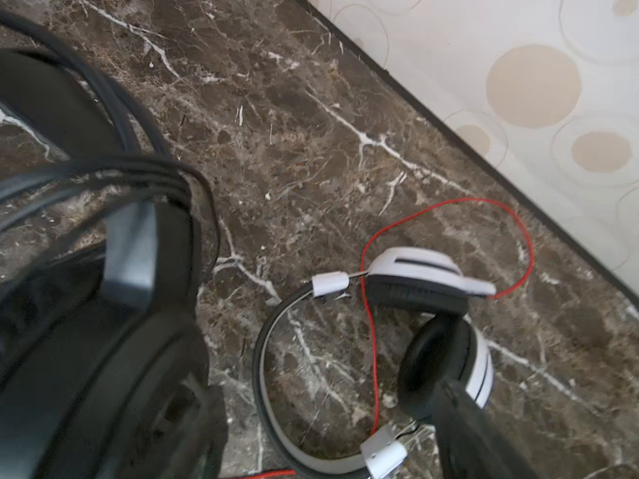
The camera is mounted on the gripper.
<question>What lateral direction should the gripper take to retreat from the ear cup seen at (x=441, y=350)?
1: right
2: left</question>
<answer>2</answer>
<question>i'm wondering: would 10 inches forward take the fingertips past the black headphones seen at (x=415, y=279)?
1: Yes
2: No</question>
<answer>1</answer>
<question>Relative to the gripper, is the black headphones seen at (x=415, y=279) on the right or the left in this photo?
1: left
2: right</question>
<answer>2</answer>
